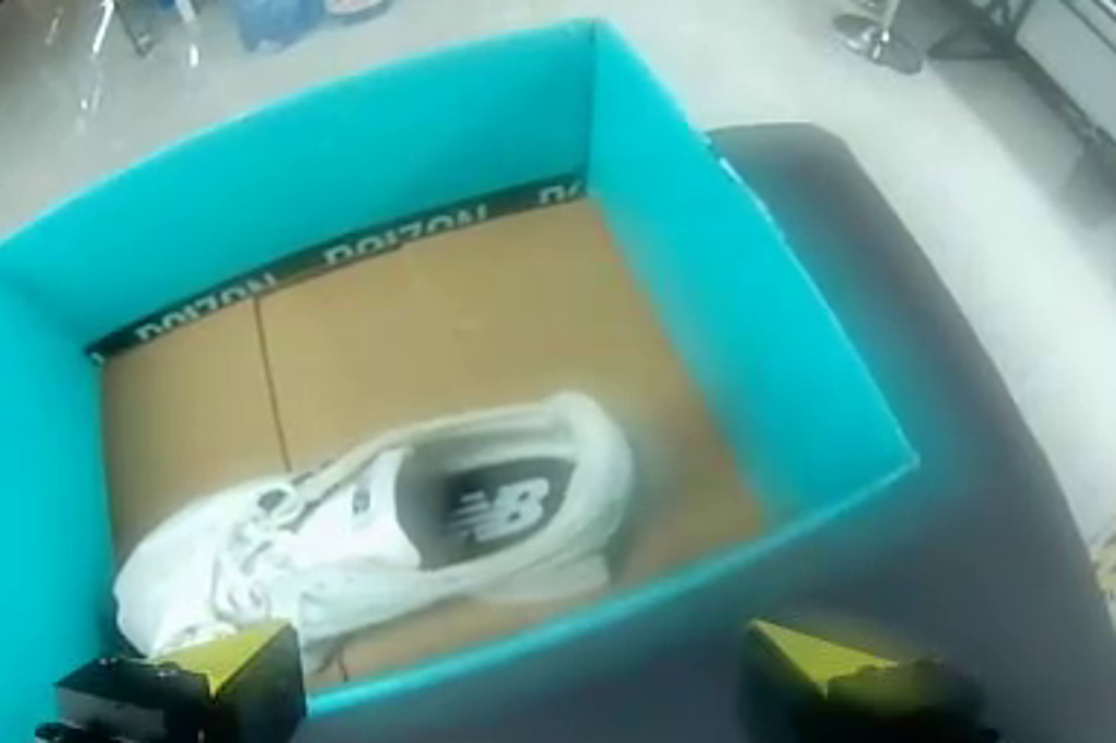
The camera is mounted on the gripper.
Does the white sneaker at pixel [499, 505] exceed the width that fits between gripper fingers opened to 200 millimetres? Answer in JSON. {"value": false}
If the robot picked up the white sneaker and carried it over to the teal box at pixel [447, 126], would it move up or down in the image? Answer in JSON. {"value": "up"}
